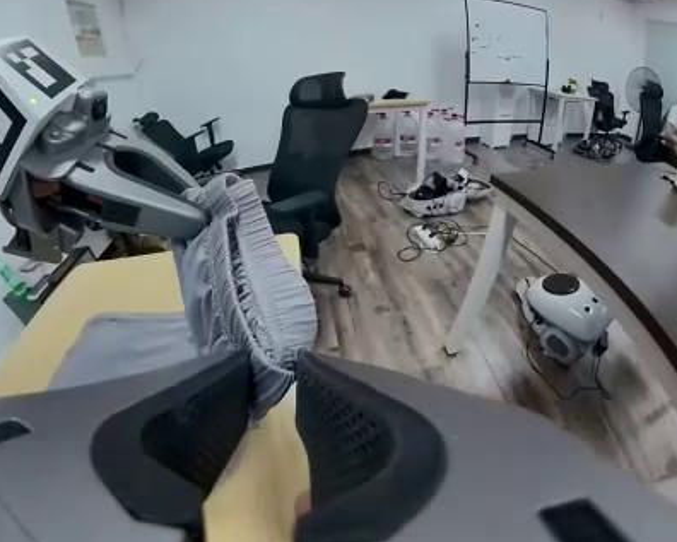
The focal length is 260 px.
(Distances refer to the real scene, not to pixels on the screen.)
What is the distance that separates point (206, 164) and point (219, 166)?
23.4 cm

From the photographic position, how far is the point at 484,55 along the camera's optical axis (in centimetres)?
226.9

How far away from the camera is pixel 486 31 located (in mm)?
2089

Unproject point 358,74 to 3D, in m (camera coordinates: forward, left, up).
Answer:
(2.547, -0.339, 2.235)

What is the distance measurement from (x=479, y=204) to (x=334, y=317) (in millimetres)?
1585

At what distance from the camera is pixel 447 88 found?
280.8 cm

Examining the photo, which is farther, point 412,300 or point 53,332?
point 412,300

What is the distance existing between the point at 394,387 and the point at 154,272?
0.54 m

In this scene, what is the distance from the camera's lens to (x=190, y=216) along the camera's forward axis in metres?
0.15

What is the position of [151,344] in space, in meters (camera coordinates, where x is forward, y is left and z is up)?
(0.328, 0.272, -0.123)

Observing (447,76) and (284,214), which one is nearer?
(284,214)

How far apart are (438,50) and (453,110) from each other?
2.561 ft

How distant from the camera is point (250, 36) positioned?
2011 mm

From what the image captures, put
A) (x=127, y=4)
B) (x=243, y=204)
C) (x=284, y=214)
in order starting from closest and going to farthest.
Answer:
(x=243, y=204), (x=284, y=214), (x=127, y=4)

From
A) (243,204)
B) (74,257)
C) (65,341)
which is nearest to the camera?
(243,204)

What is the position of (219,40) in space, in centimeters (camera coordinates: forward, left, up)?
(194.0, 117.2, 250.3)

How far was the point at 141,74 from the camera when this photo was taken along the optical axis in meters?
1.90

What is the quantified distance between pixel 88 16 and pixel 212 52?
1393 mm

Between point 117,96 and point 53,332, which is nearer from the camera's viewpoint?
point 53,332

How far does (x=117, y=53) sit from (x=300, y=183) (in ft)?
8.87

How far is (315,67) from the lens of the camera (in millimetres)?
2401

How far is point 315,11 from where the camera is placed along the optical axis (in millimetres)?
1984

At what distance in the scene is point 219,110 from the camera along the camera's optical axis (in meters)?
2.46
